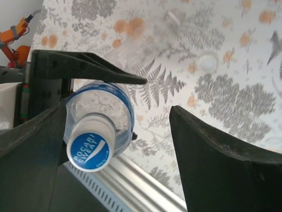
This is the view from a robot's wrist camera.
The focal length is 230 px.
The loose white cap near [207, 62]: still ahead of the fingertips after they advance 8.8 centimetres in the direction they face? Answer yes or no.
Yes

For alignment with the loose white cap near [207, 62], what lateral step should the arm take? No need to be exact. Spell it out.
Fifteen centimetres right

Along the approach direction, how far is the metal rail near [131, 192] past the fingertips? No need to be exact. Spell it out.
Five centimetres

